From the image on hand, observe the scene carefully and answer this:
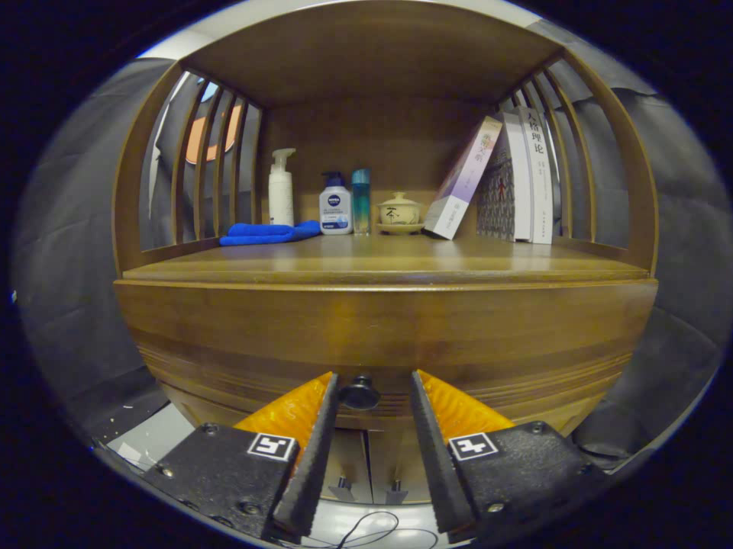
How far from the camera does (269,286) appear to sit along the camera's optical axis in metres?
0.14

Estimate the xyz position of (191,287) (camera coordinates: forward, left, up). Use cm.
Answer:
(14.3, 12.6, -1.0)

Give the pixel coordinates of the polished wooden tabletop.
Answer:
(380, 264)

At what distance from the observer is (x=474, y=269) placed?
0.449ft

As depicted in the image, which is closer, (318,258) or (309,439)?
(309,439)

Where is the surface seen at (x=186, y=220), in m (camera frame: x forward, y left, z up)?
(0.286, 0.272, 0.093)

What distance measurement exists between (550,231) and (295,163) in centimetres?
50.5

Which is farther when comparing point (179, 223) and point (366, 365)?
point (179, 223)

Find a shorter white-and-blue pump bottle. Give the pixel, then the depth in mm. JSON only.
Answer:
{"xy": [335, 203], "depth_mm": 442}

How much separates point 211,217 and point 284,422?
0.39 m

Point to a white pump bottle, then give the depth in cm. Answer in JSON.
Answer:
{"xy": [280, 187], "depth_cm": 41.0}

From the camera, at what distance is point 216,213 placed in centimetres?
35.2

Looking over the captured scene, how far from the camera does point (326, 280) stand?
0.458ft

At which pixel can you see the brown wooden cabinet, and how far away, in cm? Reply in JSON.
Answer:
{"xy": [384, 336], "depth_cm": 13.7}

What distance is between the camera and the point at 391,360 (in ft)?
0.46

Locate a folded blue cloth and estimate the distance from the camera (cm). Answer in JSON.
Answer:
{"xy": [266, 232], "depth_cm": 35.5}

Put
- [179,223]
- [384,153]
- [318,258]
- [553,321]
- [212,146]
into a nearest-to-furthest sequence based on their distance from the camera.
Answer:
[553,321] → [318,258] → [179,223] → [212,146] → [384,153]

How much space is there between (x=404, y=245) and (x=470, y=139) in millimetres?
246

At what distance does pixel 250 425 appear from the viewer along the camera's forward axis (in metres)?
0.08

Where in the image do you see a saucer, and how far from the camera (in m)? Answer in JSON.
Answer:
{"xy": [401, 230], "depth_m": 0.399}

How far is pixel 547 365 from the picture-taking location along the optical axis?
0.430 ft

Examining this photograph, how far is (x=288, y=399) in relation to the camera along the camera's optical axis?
0.339 feet

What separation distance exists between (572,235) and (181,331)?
1.515 feet
